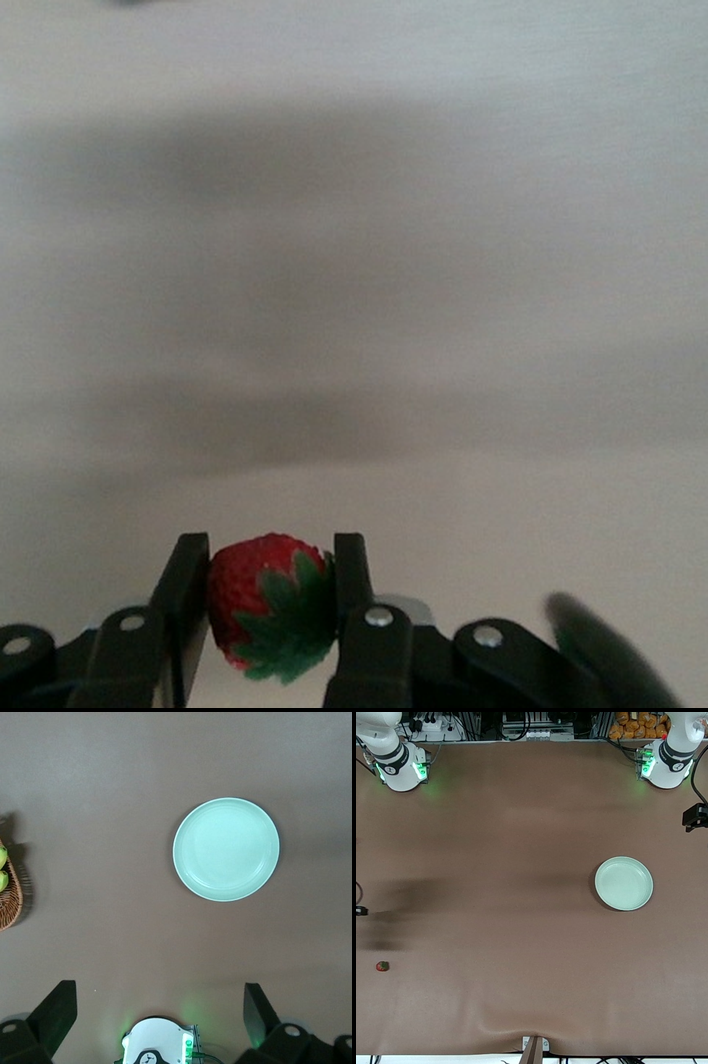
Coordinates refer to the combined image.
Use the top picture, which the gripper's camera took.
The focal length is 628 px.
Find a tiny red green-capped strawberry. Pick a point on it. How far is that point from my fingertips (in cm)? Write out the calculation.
Where the fingertips would meet: at (270, 563), depth: about 16.4 cm
Tiny red green-capped strawberry: at (269, 605), depth: about 13.6 cm
Forward = object depth - fingertip depth = 13.6 - 16.4 = -2.8 cm
Right of the fingertips: about 0.2 cm
Down from the fingertips: about -0.1 cm
Total distance = sqrt(forward^2 + right^2 + down^2) = sqrt((-2.8)^2 + 0.2^2 + (-0.1)^2) = 2.8 cm
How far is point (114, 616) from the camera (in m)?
0.118
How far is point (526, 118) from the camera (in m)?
0.193
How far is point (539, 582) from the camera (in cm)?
25.3
